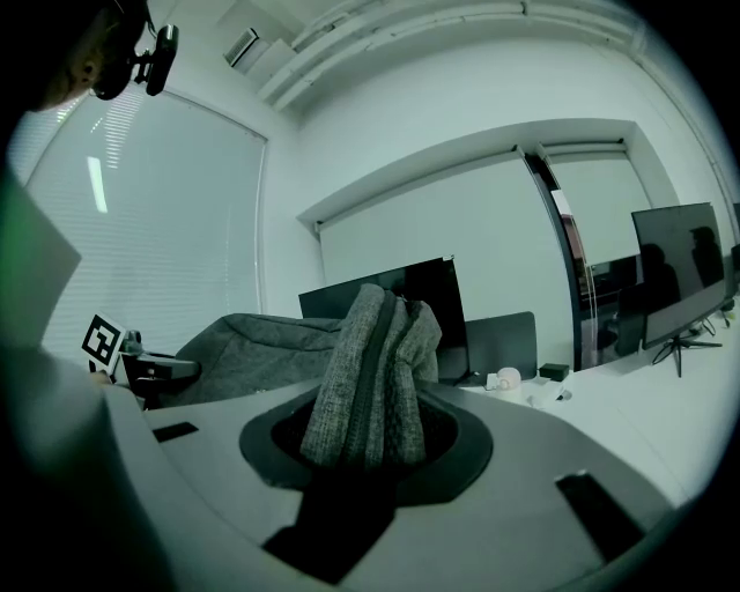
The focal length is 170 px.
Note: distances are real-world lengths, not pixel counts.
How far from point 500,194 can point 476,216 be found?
0.159 metres

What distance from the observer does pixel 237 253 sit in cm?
71.8

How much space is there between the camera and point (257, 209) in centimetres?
82.6

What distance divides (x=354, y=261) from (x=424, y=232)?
425 mm

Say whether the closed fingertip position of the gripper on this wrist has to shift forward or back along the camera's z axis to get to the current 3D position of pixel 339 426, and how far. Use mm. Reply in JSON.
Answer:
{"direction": "back", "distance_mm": 46}

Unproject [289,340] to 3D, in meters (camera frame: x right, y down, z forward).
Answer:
(-0.123, 0.070, 0.246)

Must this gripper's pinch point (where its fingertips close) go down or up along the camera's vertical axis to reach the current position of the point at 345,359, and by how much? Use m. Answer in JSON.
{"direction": "up", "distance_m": 0.022}

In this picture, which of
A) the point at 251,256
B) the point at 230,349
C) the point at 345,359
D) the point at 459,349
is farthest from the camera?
the point at 251,256

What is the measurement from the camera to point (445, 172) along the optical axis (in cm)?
73.8

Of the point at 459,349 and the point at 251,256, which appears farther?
the point at 251,256

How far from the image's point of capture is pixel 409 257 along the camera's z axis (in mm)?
844

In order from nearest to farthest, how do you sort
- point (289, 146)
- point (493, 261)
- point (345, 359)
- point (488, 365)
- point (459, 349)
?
1. point (345, 359)
2. point (459, 349)
3. point (488, 365)
4. point (493, 261)
5. point (289, 146)

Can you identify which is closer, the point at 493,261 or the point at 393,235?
the point at 493,261

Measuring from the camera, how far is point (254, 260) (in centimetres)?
79.4

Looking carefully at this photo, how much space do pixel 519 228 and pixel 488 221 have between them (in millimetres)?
142

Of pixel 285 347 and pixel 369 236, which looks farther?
pixel 369 236

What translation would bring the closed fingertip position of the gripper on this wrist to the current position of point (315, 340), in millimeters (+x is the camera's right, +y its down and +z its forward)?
(-73, 14, 133)

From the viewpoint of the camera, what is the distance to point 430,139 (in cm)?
62.2

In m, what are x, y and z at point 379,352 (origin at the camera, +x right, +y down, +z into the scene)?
(0.005, 0.031, 0.090)

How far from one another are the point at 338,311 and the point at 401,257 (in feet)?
1.453

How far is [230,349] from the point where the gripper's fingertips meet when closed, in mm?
263

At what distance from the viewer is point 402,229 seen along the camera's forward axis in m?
0.857

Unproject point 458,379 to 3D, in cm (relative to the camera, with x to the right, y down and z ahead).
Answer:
(25.2, 24.7, 44.2)

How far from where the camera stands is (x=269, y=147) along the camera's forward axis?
88.8cm

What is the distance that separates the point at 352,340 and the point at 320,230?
1195 millimetres

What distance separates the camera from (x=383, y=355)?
0.292 ft

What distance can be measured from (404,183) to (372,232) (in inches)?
12.81
